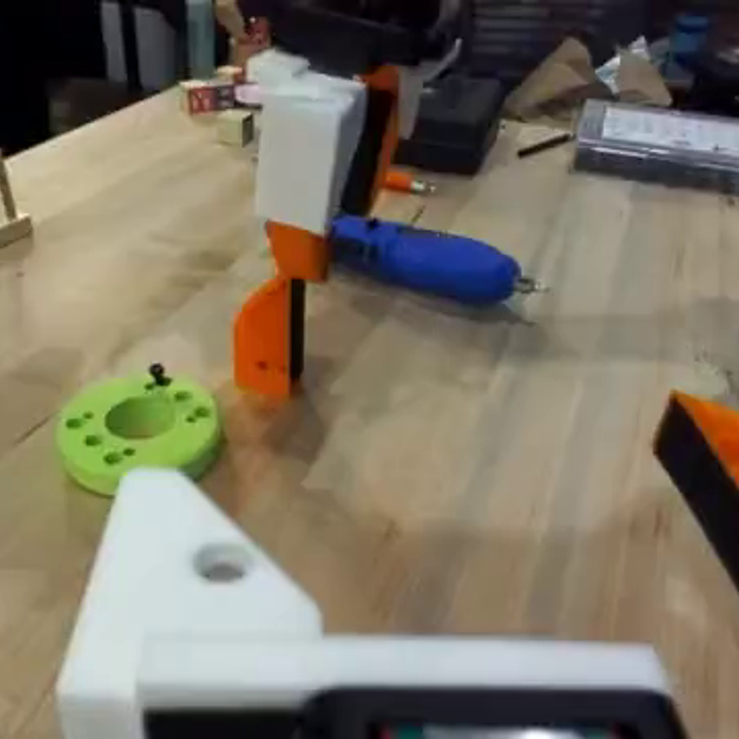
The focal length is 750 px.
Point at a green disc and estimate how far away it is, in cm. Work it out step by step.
Location: (134, 423)
Opposite edges: (57, 448), (218, 417)
Size in the image = √((218 - 57)² + (448 - 417)²) = 164 px
Actual size ≈ 8.5 cm
Depth = focal length × actual size / size in the image = 750 × 8.5 / 164 = 38.9 cm
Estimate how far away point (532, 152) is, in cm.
84.6
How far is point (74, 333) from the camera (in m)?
0.511
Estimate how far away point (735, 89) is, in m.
1.373
